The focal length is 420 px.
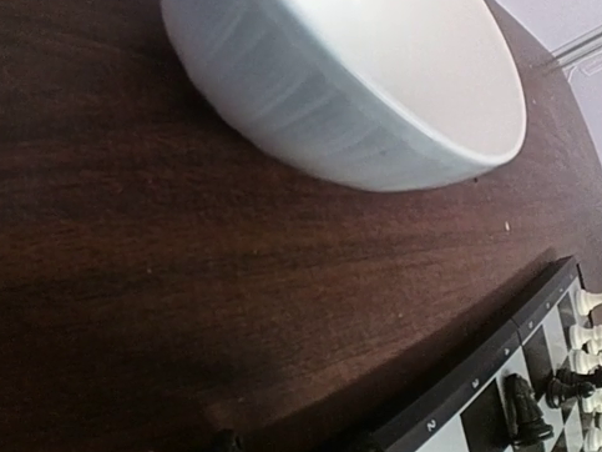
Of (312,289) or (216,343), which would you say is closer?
(216,343)

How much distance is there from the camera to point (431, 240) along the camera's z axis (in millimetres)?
175

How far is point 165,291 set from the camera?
0.099m

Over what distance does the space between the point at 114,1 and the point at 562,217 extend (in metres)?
0.362

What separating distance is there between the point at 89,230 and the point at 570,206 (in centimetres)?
40.1

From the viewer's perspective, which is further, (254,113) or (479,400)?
(479,400)

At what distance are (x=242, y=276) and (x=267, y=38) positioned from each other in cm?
6.8

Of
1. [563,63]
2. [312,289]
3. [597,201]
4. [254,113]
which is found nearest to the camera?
[254,113]

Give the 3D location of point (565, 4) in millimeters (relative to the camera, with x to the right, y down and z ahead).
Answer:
(403, -338, 494)

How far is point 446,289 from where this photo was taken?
17.2 cm

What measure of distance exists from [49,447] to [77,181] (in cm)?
6.2

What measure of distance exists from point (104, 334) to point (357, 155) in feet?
0.222

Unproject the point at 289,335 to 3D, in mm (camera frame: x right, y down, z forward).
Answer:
(-3, 31, 117)

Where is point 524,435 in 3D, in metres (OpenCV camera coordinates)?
(0.094, 0.087, 0.145)

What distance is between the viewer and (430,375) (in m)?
0.145

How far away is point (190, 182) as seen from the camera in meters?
0.112

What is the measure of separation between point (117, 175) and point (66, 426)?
62 millimetres

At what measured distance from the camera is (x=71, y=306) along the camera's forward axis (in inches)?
3.28

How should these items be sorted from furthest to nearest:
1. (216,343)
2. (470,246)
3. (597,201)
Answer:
(597,201) → (470,246) → (216,343)

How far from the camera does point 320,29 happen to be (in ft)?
0.193

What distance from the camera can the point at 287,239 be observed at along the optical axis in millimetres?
127

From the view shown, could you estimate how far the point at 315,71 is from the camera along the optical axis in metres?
0.064

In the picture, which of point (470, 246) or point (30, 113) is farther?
point (470, 246)
